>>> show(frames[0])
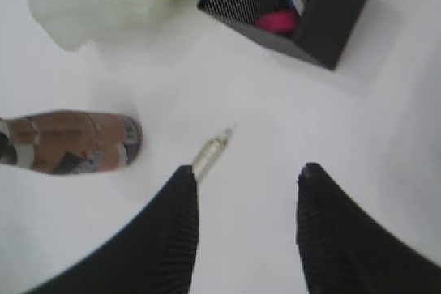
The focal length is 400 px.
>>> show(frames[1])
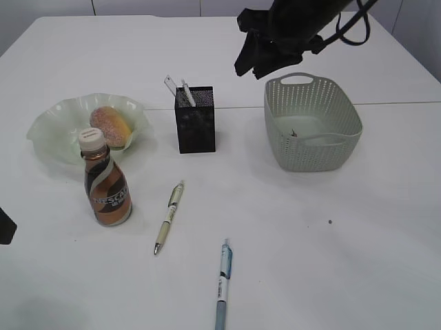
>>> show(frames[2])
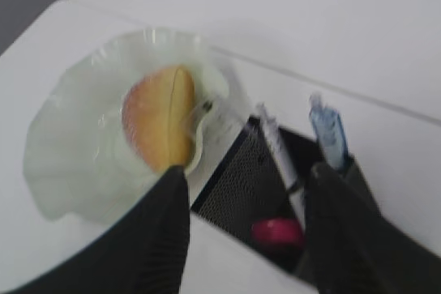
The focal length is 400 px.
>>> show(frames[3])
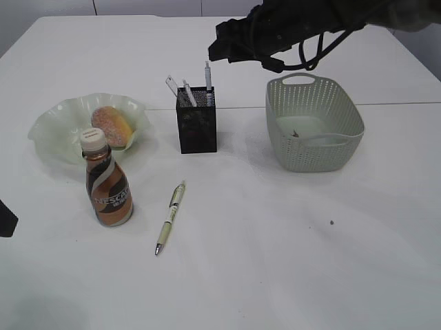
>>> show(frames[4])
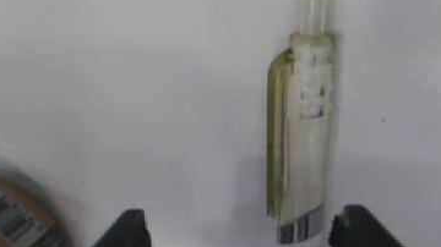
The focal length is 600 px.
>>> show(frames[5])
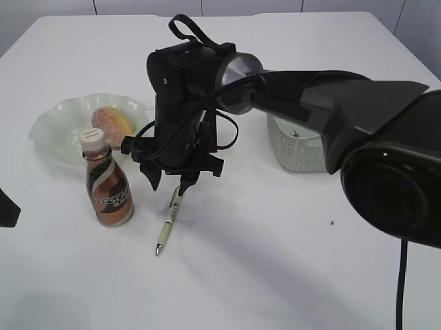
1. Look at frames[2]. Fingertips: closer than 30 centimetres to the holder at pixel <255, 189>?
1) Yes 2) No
1)
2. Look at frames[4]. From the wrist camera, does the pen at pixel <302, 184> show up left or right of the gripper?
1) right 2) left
1)
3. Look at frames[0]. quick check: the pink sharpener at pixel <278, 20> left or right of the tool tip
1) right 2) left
1)
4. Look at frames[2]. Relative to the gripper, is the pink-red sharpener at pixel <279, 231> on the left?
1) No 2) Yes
1)
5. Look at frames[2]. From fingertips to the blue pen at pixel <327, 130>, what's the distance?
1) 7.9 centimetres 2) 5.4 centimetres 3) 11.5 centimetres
1)
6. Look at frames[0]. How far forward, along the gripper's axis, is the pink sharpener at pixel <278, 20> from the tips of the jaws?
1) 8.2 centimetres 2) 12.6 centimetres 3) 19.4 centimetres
3)
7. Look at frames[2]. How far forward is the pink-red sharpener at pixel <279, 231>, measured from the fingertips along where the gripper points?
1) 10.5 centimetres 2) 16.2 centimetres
1)
